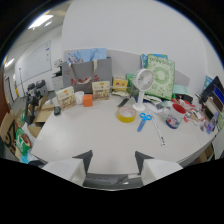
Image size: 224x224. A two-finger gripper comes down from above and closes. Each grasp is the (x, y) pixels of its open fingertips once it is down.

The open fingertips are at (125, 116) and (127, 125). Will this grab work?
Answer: Yes

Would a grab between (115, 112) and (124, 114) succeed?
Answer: Yes

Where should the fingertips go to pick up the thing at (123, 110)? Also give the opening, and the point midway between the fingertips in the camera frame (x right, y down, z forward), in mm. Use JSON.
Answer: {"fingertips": [[115, 113], [123, 114]], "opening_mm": 38, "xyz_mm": [34, 7, 408]}

